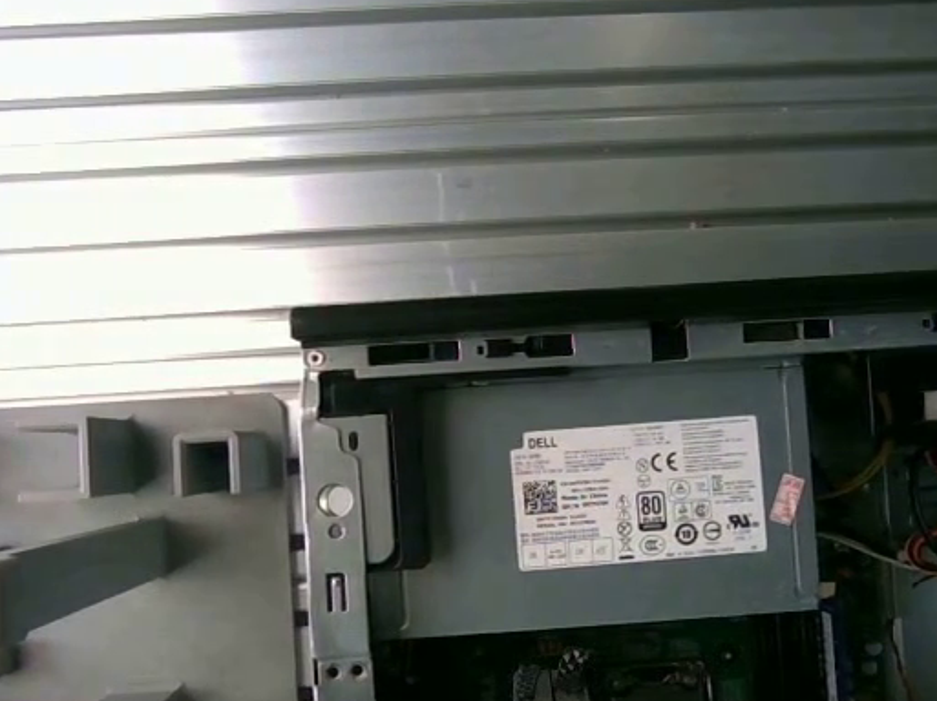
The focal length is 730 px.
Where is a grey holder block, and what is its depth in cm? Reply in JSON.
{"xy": [225, 462], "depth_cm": 36.1}
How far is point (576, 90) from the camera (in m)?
0.39
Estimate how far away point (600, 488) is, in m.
0.22
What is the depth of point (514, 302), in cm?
21.3
